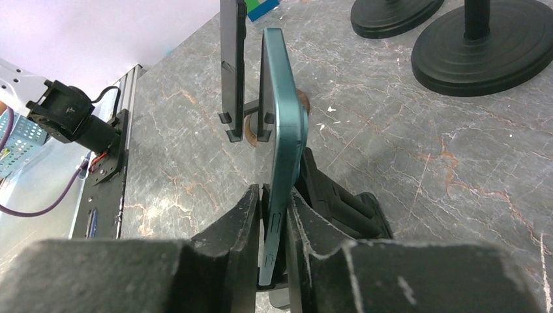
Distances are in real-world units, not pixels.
the spot at pixel (51, 87) to the spot at pixel (89, 223) dist	23.7 cm
the spot at pixel (538, 163) to the spot at pixel (180, 156) dist	41.4 cm
the spot at pixel (158, 74) to the spot at pixel (469, 181) dist	66.2 cm
foreground pick, the spot at pixel (469, 181) vs the spot at pixel (180, 156)	The spot at pixel (469, 181)
the spot at pixel (68, 37) observed depth	70.0 cm
the spot at pixel (51, 87) depth value	47.0 cm
the spot at pixel (89, 223) distance to camera	46.5 cm
